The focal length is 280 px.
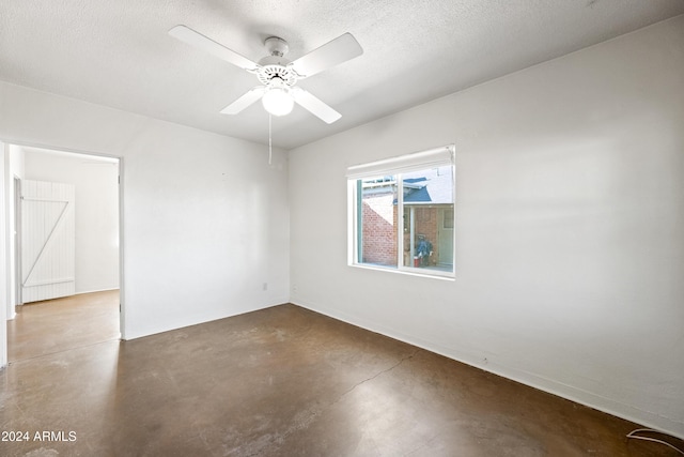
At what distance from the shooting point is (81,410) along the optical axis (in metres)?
1.97

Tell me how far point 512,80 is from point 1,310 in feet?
16.1

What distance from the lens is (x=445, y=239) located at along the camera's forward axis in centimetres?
299

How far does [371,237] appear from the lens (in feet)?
12.5

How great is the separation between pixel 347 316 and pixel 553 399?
230cm

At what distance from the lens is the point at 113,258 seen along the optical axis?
5.73 metres

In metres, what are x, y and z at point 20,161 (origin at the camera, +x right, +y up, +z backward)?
(-5.22, 1.09, -4.52)

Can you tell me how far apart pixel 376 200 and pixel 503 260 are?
1735 millimetres

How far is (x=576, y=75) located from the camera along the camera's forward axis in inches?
81.3

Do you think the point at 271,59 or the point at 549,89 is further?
the point at 549,89

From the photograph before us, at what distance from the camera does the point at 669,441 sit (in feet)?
5.57

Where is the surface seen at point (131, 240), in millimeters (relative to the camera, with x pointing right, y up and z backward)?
(-2436, -136, -3225)

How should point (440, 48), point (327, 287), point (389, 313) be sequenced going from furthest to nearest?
point (327, 287) > point (389, 313) > point (440, 48)

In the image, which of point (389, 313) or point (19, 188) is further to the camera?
point (19, 188)

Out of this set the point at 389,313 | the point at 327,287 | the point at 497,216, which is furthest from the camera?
the point at 327,287

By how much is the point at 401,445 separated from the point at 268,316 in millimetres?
2772

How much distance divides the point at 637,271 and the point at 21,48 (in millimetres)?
4575

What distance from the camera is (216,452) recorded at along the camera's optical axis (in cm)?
161

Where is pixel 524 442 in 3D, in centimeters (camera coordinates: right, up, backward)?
(111, -130, -169)

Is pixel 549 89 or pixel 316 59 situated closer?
pixel 316 59

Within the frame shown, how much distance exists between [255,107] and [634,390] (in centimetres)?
394

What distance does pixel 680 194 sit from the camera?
1.73m

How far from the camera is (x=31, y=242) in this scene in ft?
15.4
